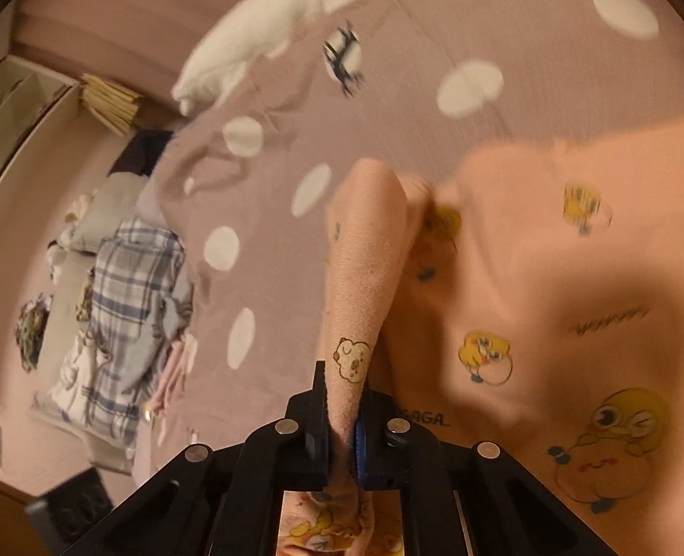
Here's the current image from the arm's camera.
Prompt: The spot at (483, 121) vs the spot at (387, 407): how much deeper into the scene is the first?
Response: 80mm

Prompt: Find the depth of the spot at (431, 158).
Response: 195mm

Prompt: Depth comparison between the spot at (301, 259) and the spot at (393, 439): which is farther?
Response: the spot at (301, 259)

